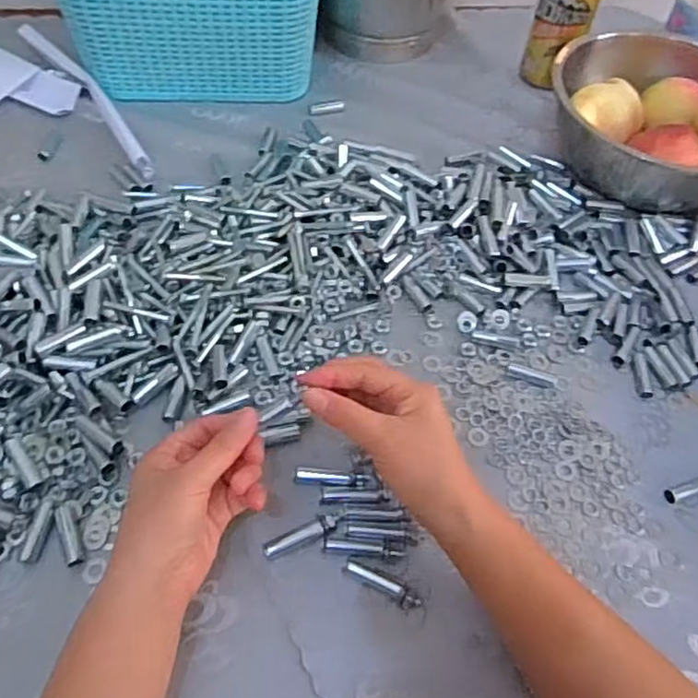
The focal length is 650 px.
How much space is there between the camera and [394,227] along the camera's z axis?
58.6cm

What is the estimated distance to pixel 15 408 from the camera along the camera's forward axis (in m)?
0.473

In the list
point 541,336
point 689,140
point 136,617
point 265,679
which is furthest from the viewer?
point 689,140

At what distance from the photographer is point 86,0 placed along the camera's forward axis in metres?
0.624

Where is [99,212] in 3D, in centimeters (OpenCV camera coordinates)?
(-23.2, -12.7, 60.6)

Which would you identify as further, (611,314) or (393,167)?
(393,167)

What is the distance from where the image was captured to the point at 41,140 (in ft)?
2.206

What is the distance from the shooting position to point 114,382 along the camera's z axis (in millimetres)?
497

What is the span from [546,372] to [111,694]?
0.382 metres

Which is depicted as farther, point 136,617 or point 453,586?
point 453,586

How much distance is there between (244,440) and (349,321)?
186 mm

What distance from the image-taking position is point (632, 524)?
1.537 feet

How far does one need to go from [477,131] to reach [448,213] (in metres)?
0.200

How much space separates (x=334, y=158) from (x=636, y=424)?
1.213 ft

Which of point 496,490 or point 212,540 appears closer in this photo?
point 212,540

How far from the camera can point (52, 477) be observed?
0.456 meters

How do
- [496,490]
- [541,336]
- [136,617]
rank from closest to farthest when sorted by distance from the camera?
[136,617], [496,490], [541,336]

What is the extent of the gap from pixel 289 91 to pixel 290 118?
0.043 m

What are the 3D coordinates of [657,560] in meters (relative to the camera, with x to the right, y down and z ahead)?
(0.216, 0.147, 0.454)

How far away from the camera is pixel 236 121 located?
2.328 ft

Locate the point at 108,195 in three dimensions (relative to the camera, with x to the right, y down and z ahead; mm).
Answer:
(-229, -146, 619)

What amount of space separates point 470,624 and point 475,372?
197 millimetres

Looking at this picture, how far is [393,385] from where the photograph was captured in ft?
1.335
